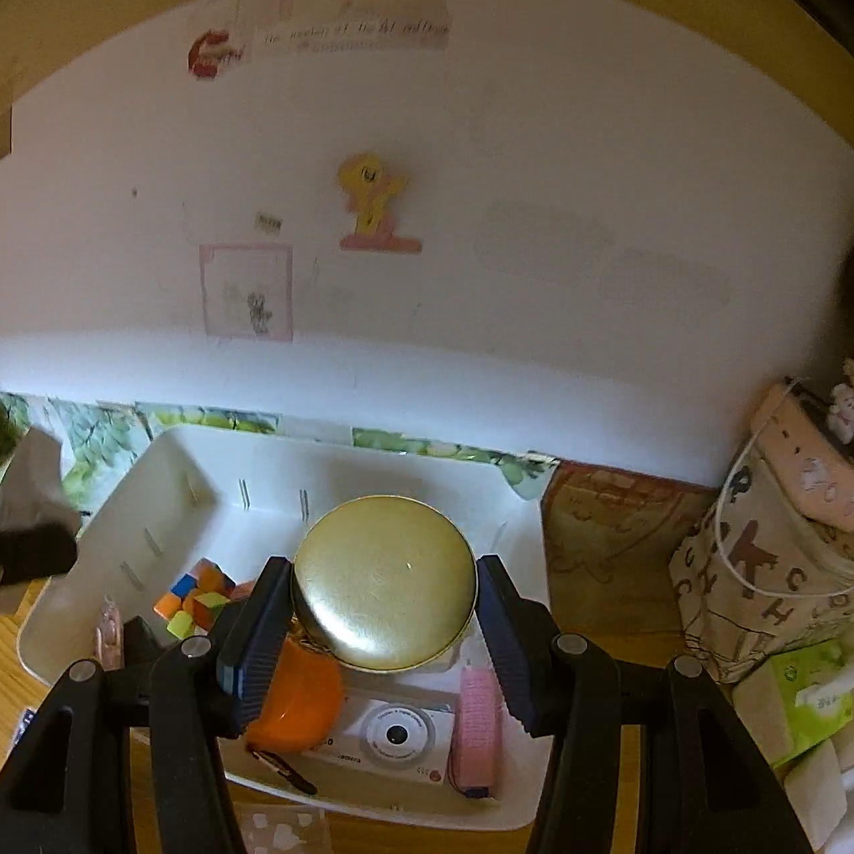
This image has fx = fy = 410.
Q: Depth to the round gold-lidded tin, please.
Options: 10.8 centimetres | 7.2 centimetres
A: 10.8 centimetres
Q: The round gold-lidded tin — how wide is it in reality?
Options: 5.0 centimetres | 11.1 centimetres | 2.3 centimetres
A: 5.0 centimetres
